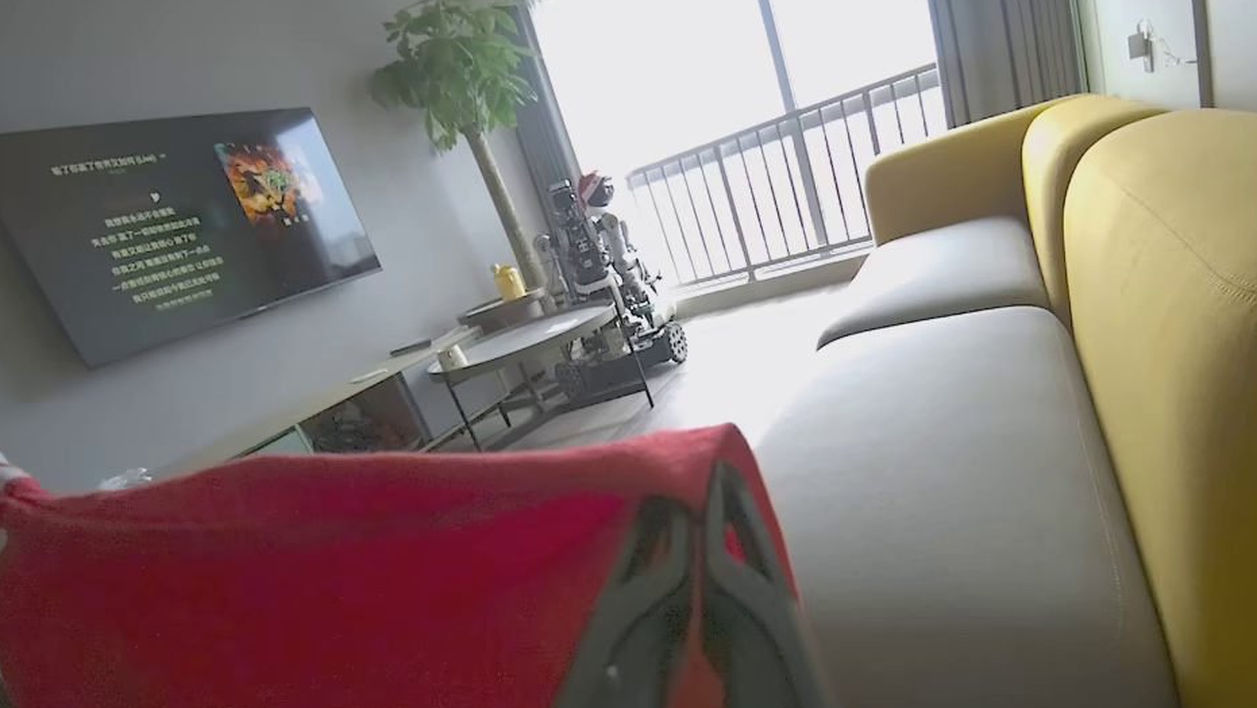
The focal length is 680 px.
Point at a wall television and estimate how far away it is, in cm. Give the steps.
Location: (177, 223)
Opposite edges: (22, 258), (327, 147)
Size in the image = √((327 − 22)² + (258 − 147)²) = 325 px
True size ≈ 117.1 cm
Distance from the camera = focal length × true size / size in the image = 680 × 117.1 / 325 = 245.0 cm
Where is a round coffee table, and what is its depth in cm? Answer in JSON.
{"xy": [527, 349], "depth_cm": 245.1}
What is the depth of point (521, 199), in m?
3.838
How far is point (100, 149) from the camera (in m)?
2.118
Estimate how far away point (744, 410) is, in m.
2.454
